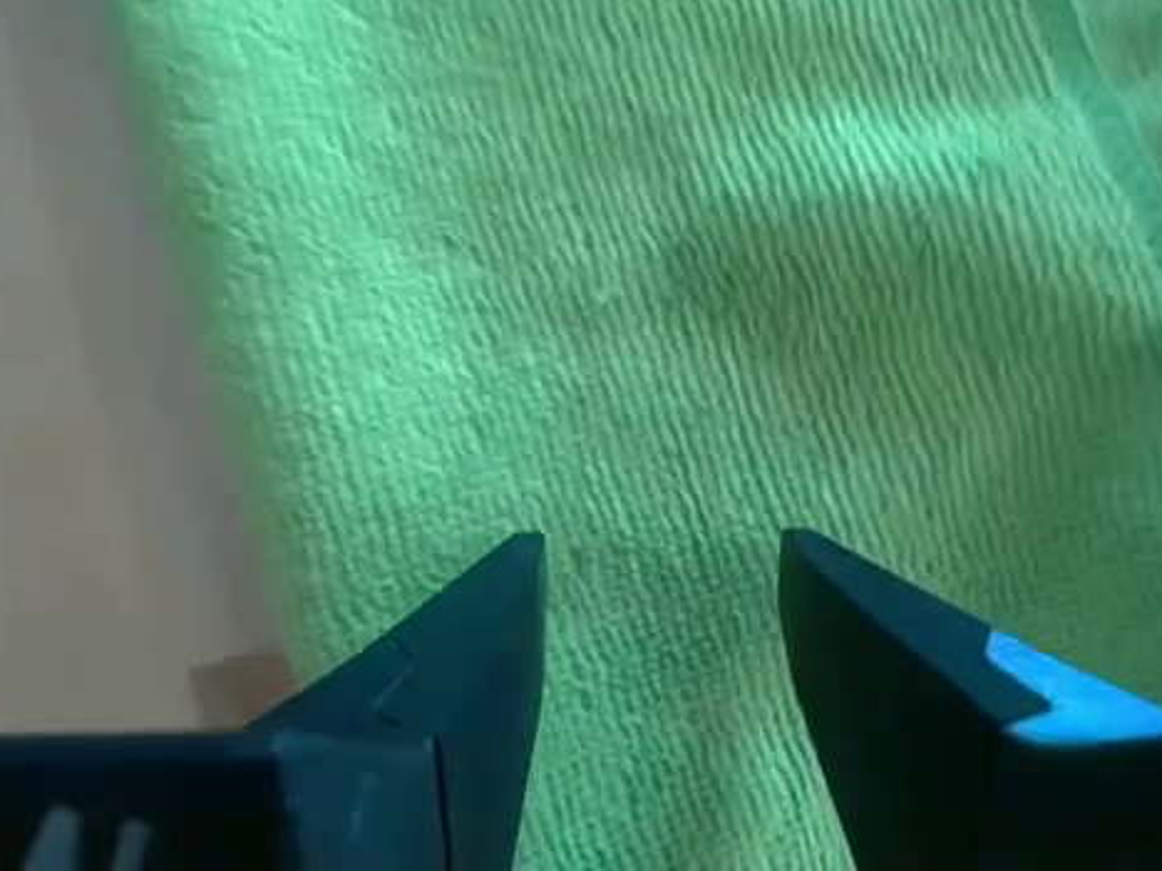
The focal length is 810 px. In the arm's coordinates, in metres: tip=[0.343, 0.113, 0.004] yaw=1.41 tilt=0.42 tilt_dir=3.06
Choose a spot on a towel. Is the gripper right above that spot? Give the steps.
Towel: at (693, 261)
Spot straight below the gripper: (658, 554)
Offset right in the picture ≈ 0.005 m
Offset up in the picture ≈ 0.044 m
Picture right, in the arm's axes = (cos(yaw), sin(yaw)) = (cos(1.41), sin(1.41)) = (0.160, 0.987)
Picture up, in the arm's axes = (-sin(yaw), cos(yaw)) = (-0.987, 0.160)
Move = offset right × picture right + offset up × picture up = 0.005 × (0.160, 0.987) + 0.044 × (-0.987, 0.160) = (-0.043, 0.012) m
Goal = tip + move = (0.343, 0.113) + (-0.043, 0.012) = (0.300, 0.125) m
Distance to move = √((-0.043)² + 0.012²) = 0.045 m
Lined up (within 0.02 m)? 0.045 ≥ 0.02, so no
